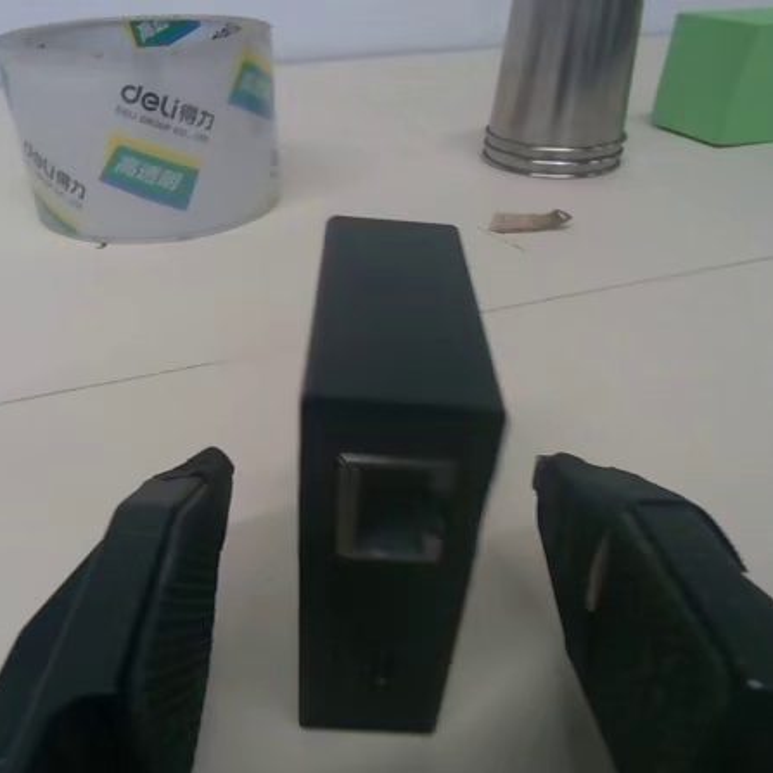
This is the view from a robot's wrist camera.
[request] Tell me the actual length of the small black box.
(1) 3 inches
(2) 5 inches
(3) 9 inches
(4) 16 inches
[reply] (1) 3 inches
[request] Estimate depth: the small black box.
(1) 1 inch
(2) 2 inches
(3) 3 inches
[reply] (3) 3 inches
